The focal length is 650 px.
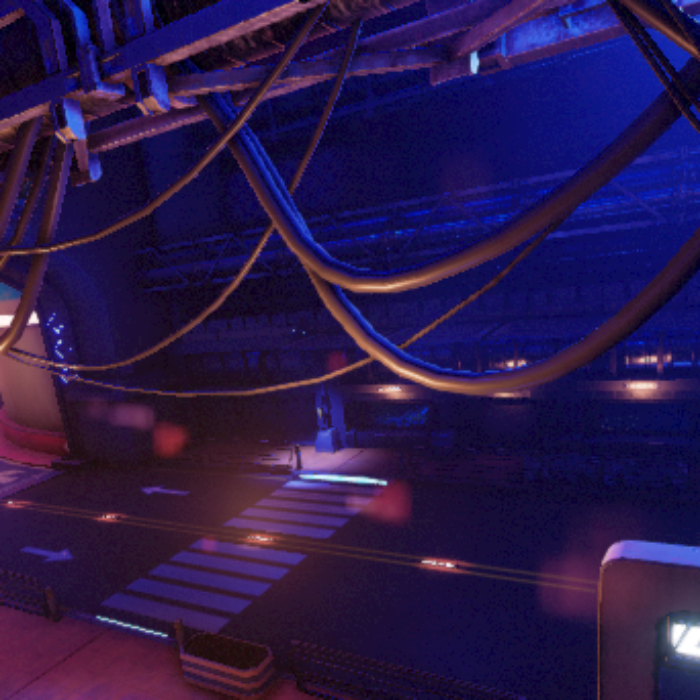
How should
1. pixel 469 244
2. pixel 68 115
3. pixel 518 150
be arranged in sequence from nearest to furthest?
1. pixel 469 244
2. pixel 68 115
3. pixel 518 150

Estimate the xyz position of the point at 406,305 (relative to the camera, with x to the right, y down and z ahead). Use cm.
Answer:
(224, -161, 2953)

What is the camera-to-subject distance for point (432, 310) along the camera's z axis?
29045 millimetres

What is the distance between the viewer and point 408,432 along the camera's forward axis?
30.8 metres

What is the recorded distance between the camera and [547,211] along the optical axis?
5.28 meters

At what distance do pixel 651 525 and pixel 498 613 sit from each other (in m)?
7.17

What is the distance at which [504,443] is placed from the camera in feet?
95.8

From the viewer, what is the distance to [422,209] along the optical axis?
93.0 feet

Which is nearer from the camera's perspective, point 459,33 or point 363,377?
point 459,33

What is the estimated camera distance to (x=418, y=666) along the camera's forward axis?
1432 centimetres

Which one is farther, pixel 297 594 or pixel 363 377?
pixel 363 377

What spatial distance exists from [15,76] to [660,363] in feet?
78.2

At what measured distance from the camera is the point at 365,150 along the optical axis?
35.6 metres

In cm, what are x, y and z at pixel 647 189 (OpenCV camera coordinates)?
(965, -497, 2463)

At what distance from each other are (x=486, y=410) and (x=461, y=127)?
17.5 m

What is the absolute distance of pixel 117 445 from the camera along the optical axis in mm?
33243

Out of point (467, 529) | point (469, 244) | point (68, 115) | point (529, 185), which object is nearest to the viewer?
point (469, 244)

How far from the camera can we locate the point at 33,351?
1450 inches

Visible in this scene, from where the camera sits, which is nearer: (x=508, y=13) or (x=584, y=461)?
(x=508, y=13)

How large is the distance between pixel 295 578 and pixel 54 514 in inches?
541

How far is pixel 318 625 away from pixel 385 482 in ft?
35.2

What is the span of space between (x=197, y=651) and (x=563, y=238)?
65.6 ft

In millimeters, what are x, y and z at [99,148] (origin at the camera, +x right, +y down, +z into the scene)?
(-3266, -2521, 8659)
